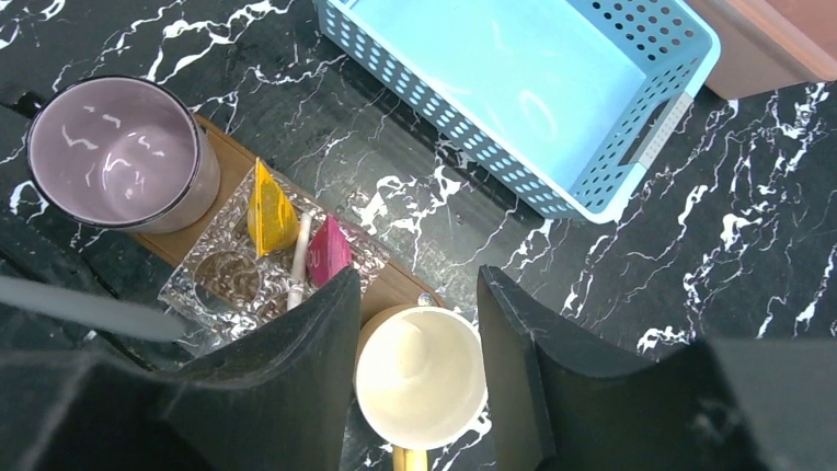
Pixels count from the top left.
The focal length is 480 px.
Relative to the gripper, the mug at (123, 163) is on the left.
Measured along the approach axis, the fingertips are short of the mug at (123, 163) by 7 inches.
